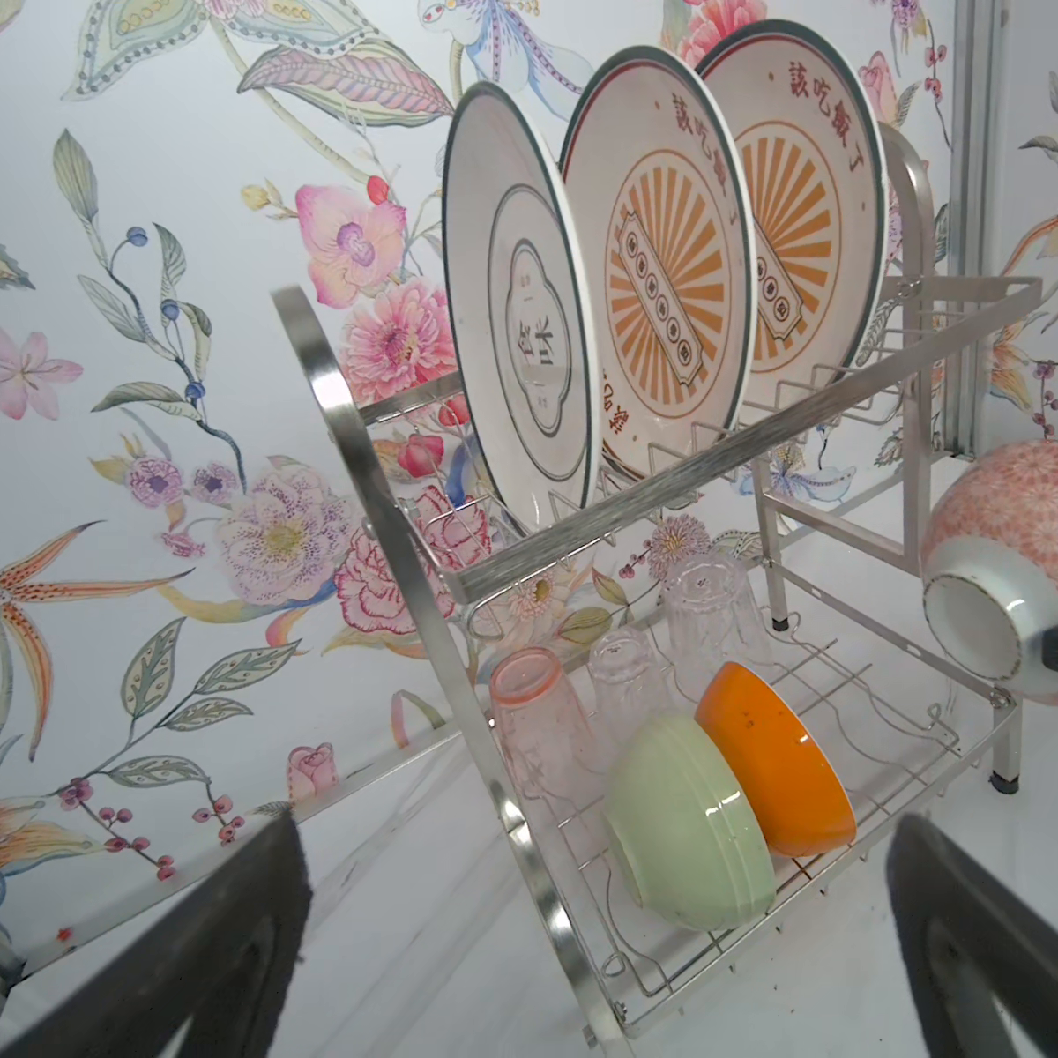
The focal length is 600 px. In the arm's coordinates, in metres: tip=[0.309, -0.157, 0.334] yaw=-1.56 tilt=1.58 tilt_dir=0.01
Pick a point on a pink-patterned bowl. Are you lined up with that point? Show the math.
Pink-patterned bowl: at (1056, 534)
Going straight down, the gripper lands: below the image
Error right in the image: about 0.170 m
Error up in the image: about 0.138 m
Image right, in the arm's axes = (cos(yaw), sin(yaw)) = (cos(-1.56), sin(-1.56)) = (0.011, -1.000)
Image up, in the arm's axes = (-sin(yaw), cos(yaw)) = (1.000, 0.011)
Move = error right * image right + error up * image up = 0.170 * (0.011, -1.000) + 0.138 * (1.000, 0.011) = (0.140, -0.168) m
New position = tip + move = (0.309, -0.157) + (0.140, -0.168) = (0.449, -0.325) m
Distance to move = sqrt(0.140^2 + (-0.168)^2) = 0.219 m
Lined up (within 0.02 m)? 0.219 >= 0.02, so no
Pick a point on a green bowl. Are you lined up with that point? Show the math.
Green bowl: at (686, 839)
Going straight down, the gripper lands: below the image
Error right in the image: about 0.005 m
Error up in the image: about 0.144 m
Image right, in the arm's axes = (cos(yaw), sin(yaw)) = (cos(-1.56), sin(-1.56)) = (0.011, -1.000)
Image up, in the arm's axes = (-sin(yaw), cos(yaw)) = (1.000, 0.011)
Move = error right * image right + error up * image up = 0.005 * (0.011, -1.000) + 0.144 * (1.000, 0.011) = (0.144, -0.003) m
New position = tip + move = (0.309, -0.157) + (0.144, -0.003) = (0.453, -0.160) m
Distance to move = sqrt(0.144^2 + (-0.003)^2) = 0.144 m
Lined up (within 0.02 m)? 0.144 >= 0.02, so no
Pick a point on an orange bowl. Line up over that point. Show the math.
Orange bowl: at (792, 784)
Going straight down, the gripper lands: below the image
Error right in the image: about 0.065 m
Error up in the image: about 0.166 m
Image right, in the arm's axes = (cos(yaw), sin(yaw)) = (cos(-1.56), sin(-1.56)) = (0.011, -1.000)
Image up, in the arm's axes = (-sin(yaw), cos(yaw)) = (1.000, 0.011)
Move = error right * image right + error up * image up = 0.065 * (0.011, -1.000) + 0.166 * (1.000, 0.011) = (0.167, -0.063) m
New position = tip + move = (0.309, -0.157) + (0.167, -0.063) = (0.476, -0.220) m
Distance to move = sqrt(0.167^2 + (-0.063)^2) = 0.178 m
Lined up before moving (within 0.02 m)? 0.178 >= 0.02, so no
